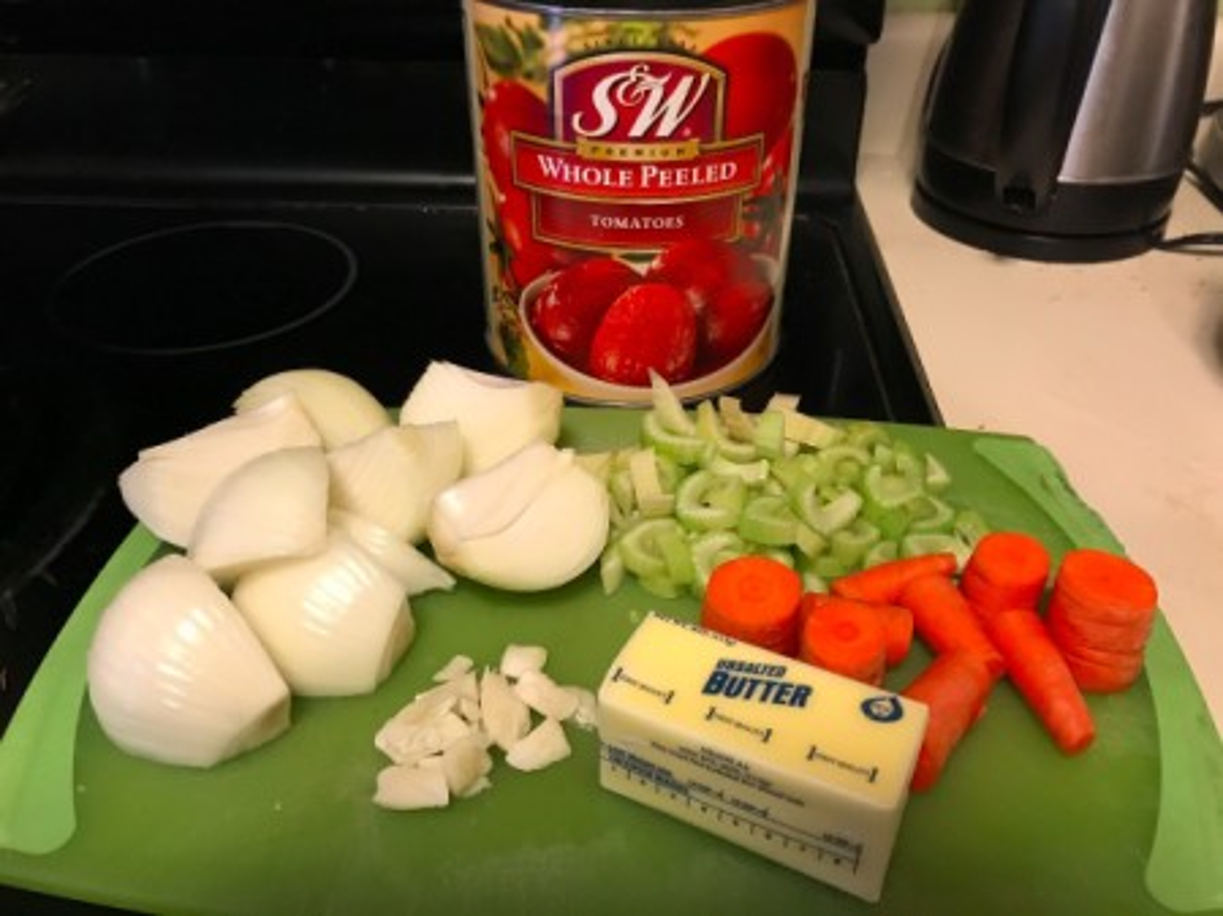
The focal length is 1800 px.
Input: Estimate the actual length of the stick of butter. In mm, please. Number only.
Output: 112
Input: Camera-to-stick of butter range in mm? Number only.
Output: 610
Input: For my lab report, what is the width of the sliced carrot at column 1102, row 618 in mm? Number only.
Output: 40
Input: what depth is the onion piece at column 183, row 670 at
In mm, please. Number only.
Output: 649
